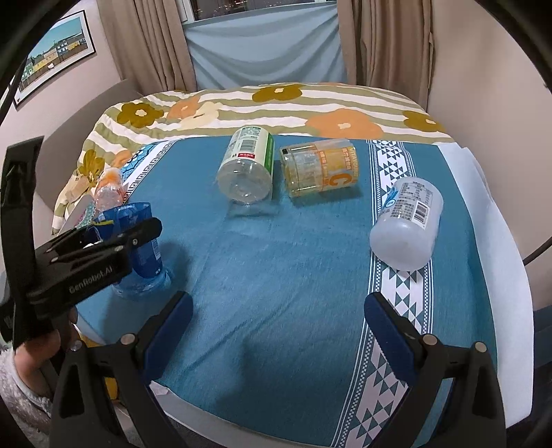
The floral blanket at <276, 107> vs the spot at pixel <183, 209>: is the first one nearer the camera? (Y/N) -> N
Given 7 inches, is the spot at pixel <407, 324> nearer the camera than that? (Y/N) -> Y
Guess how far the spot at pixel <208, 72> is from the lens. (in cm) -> approx. 120.0 centimeters
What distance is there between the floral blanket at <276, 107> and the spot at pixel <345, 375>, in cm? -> approx. 95.9 centimeters
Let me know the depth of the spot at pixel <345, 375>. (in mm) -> approx. 137 millimeters
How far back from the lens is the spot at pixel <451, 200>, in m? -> approx. 0.213 meters
